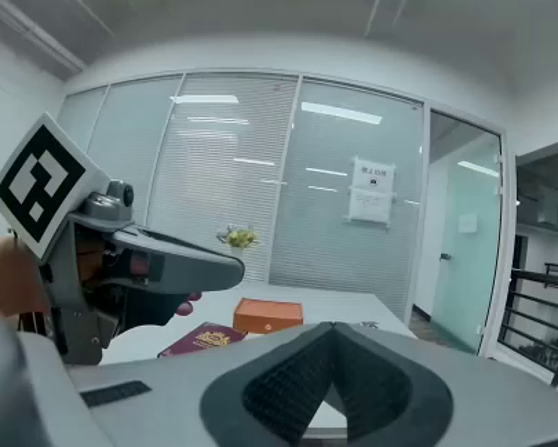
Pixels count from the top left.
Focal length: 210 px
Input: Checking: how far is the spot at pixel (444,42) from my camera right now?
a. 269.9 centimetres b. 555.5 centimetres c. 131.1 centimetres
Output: c. 131.1 centimetres
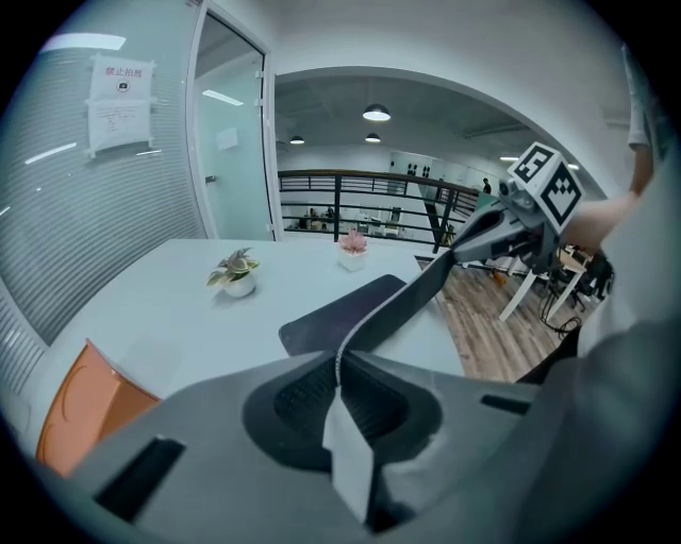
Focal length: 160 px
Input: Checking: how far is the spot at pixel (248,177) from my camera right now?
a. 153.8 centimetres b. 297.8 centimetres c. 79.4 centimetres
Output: a. 153.8 centimetres
